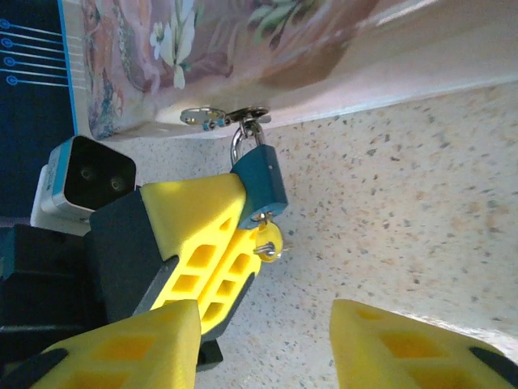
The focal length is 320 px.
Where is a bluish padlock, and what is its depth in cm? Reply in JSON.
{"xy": [257, 169], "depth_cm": 11.5}
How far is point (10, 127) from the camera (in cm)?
62.0
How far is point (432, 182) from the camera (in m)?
0.129
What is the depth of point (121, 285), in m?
0.110
